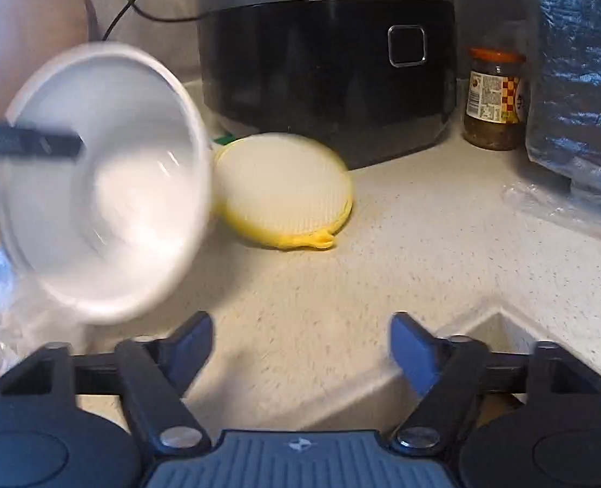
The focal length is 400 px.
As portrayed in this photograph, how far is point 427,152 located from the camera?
0.419 meters

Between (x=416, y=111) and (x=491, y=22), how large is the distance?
0.800 ft

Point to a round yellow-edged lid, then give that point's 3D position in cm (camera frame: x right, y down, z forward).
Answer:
[285,198], at (-1.1, -3.3, 29.8)

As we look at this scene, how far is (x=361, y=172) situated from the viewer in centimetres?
38.7

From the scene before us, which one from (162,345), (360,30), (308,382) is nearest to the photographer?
(162,345)

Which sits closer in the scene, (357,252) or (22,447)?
(22,447)

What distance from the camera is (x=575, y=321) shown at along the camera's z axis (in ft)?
0.634

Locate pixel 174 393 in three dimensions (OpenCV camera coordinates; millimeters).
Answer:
(-24, 29, 72)

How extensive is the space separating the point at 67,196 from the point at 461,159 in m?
0.366

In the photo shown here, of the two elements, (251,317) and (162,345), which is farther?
(251,317)

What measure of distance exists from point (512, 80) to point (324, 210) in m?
0.272

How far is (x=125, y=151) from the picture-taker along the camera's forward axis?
0.223m

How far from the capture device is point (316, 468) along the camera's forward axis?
0.052m

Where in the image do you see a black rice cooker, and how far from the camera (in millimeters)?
(323, 52), 323 millimeters

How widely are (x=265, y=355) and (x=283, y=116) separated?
24.4 cm

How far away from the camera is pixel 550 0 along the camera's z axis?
241 millimetres

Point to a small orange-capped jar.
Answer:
[495,98]

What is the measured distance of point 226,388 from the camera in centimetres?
18.8

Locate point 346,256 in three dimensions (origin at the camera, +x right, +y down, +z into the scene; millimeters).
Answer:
(31, 8, 273)

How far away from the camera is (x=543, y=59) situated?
0.278 meters
